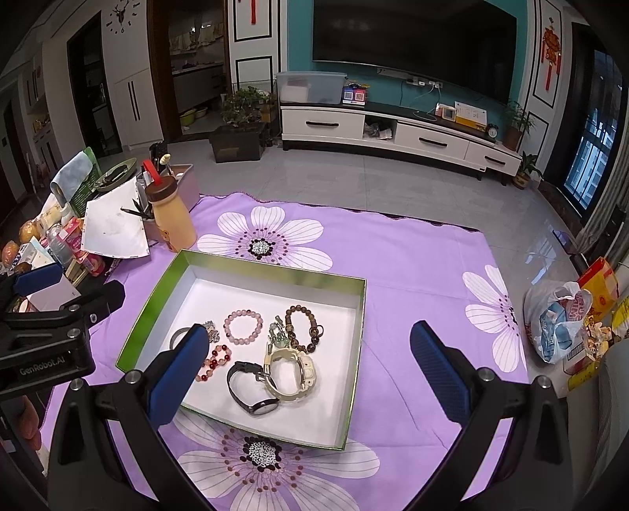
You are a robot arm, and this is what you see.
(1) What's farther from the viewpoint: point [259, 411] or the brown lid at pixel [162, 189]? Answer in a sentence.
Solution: The brown lid at pixel [162, 189] is more distant.
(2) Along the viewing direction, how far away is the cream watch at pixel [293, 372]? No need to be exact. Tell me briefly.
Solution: Close to 286 mm.
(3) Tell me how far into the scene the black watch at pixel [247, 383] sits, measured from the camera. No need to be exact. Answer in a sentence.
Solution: Its depth is about 271 mm.
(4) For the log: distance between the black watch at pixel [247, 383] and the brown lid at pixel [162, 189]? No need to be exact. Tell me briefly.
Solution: Best guess: 329 mm.
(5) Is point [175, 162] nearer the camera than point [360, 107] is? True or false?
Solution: False.
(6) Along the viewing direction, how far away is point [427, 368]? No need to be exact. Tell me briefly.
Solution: Estimated at 90 mm.
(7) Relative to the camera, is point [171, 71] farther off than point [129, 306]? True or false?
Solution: True.
